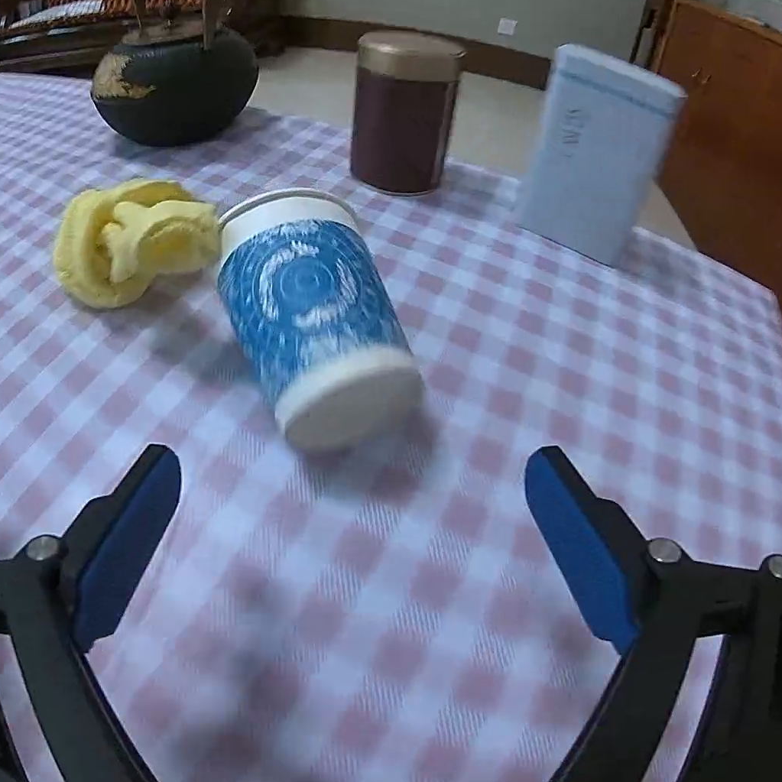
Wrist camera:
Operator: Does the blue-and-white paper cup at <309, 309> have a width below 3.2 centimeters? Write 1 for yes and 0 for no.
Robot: 0
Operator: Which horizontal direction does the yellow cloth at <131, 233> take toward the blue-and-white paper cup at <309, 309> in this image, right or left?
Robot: Right.
